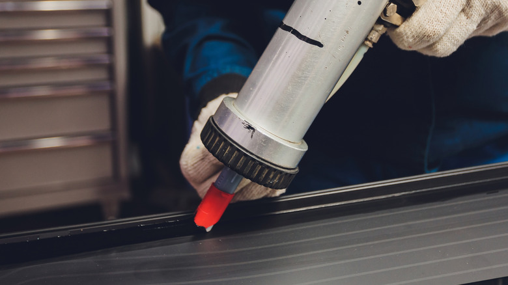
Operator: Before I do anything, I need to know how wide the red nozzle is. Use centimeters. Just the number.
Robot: 2.0
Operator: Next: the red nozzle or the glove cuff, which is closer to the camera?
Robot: red nozzle
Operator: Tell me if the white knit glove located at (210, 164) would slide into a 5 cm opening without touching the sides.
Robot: no
